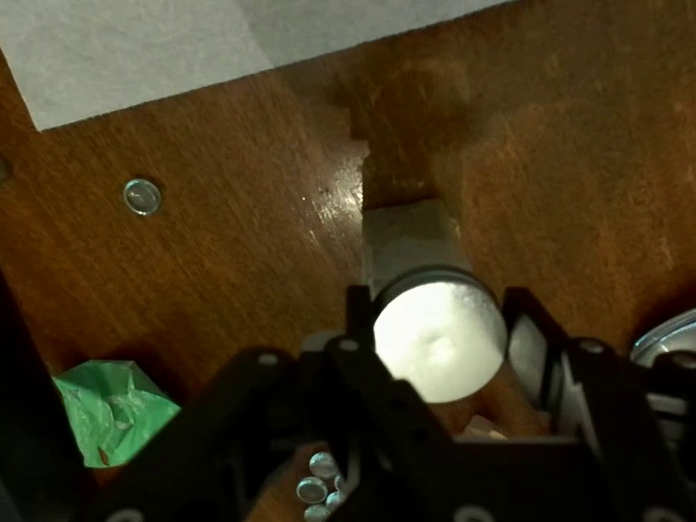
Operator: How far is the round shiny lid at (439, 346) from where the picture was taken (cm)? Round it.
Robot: 16 centimeters
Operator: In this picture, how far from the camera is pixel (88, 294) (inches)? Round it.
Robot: 12 inches
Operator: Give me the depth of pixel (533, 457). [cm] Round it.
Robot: 9 centimeters
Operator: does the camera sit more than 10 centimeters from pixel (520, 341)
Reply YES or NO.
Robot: YES
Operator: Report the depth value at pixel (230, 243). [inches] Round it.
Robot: 11 inches
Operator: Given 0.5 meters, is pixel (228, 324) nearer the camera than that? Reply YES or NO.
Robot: YES
